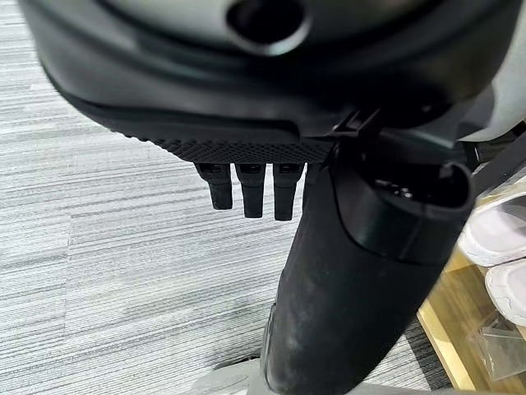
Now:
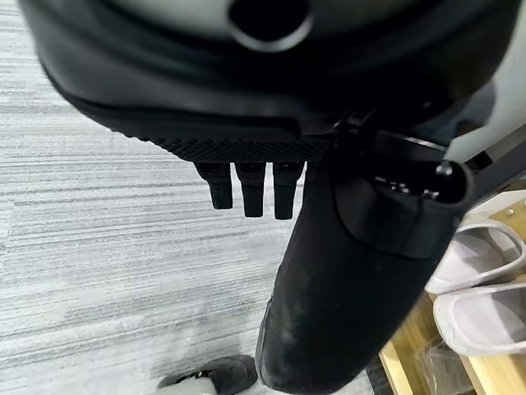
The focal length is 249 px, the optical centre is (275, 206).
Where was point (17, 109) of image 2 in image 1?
[64, 133]
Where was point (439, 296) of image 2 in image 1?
[490, 268]
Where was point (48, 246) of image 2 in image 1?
[104, 251]
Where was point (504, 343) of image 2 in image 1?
out of view
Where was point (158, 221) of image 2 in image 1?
[196, 222]
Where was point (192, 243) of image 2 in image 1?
[230, 239]
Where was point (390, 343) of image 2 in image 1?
[440, 325]
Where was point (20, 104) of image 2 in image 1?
[66, 128]
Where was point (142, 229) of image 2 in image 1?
[184, 230]
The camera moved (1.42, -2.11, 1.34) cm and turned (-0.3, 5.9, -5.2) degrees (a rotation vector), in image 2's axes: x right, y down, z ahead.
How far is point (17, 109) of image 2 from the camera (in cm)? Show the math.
In image 1: (64, 133)
Lens distortion: small
With the camera's turn undone = (64, 133) rotated by (0.3, -5.9, 5.2) degrees = (24, 102)
Parallax in x = 24 - 17 = 7 px, too small to triangulate
Estimated depth ≈ 63.8 cm
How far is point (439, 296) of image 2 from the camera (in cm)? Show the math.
In image 1: (490, 268)
Lens distortion: small
With the camera's turn undone = (490, 268) rotated by (0.3, -5.9, 5.2) degrees = (443, 279)
Parallax in y = 279 - 296 = -17 px
Pixels from centre = 279 - 206 = 73 px
Depth = (focal length * move down - pixels from centre * move ahead) / parallax = (249 * (-2.11) - 73 * 1.34) / (-17) = (-525.39 - 97.82) / (-17) = -623.21 / (-17) = 36.7 cm
